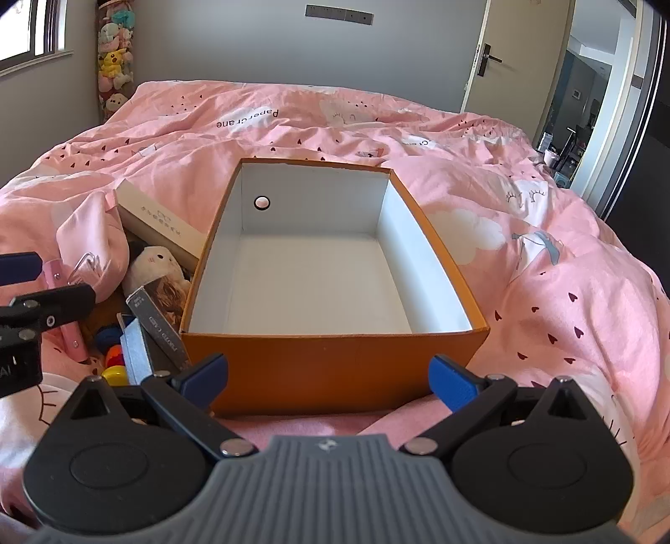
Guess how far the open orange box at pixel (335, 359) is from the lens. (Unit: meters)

The camera is 0.203 m from the open orange box at pixel (335, 359).

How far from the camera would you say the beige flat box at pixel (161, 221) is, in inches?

It's 13.9 in away.

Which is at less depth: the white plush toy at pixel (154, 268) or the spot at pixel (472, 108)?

the white plush toy at pixel (154, 268)

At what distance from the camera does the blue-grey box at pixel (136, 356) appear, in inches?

The blue-grey box at pixel (136, 356) sits about 8.5 in away.

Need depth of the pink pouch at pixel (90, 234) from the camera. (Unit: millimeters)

It's 259 mm away.

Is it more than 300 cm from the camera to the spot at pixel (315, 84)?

no

